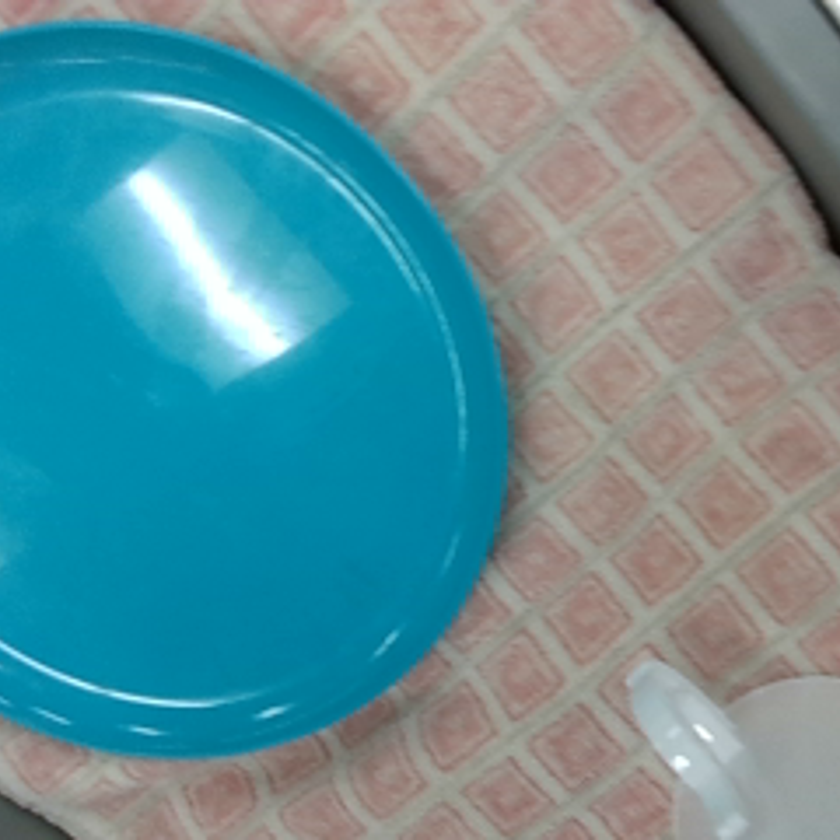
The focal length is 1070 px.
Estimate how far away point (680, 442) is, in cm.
26.2
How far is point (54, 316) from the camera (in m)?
0.256
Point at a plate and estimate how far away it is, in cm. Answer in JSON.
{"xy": [243, 446], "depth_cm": 26.0}
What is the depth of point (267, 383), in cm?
25.6
